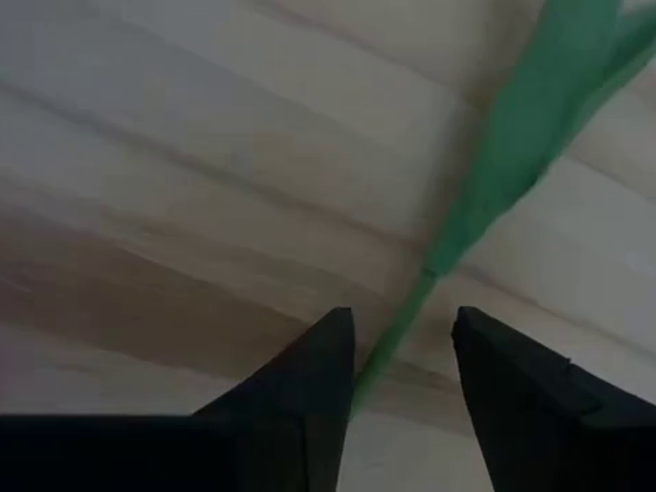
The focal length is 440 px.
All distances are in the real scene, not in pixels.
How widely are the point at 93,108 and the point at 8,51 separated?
1.9 cm

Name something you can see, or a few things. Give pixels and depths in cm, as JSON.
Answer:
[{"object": "green stem", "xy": [451, 246], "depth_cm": 10.4}]

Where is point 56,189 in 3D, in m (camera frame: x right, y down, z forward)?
(-0.058, -0.012, 0.100)

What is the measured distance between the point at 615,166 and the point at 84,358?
13.6cm

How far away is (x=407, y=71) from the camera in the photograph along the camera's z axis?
99mm

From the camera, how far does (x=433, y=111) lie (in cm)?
10.0

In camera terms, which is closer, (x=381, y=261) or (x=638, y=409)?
(x=638, y=409)

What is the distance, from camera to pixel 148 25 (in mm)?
96

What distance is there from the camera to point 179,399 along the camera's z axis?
4.27 inches

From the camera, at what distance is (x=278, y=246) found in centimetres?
10.4

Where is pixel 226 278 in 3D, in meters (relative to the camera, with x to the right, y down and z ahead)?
(-0.023, 0.007, 0.104)

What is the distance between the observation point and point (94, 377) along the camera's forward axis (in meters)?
0.11

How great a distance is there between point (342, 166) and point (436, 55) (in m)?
0.03

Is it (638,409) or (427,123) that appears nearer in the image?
(638,409)

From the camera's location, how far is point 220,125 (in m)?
0.10

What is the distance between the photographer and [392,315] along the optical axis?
10.8 cm

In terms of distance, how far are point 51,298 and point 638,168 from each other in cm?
14.4
